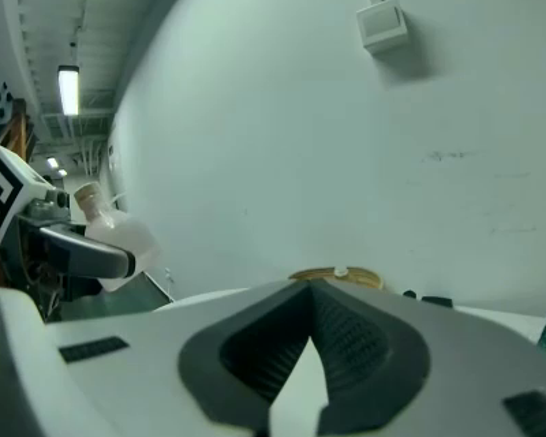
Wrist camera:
**Question:** What's the distance from my viewpoint to point [486, 131]? [centimeters] Round it.
**Answer:** 21

**Question:** What's the distance from my viewpoint to point [191, 210]? [centimeters] Round it.
**Answer:** 101

**Question:** What's the distance from my viewpoint to point [385, 17]? [centimeters] Round it.
**Answer:** 22

**Question:** What's the distance from my viewpoint to point [287, 209]? [centimeters] Round it.
**Answer:** 57

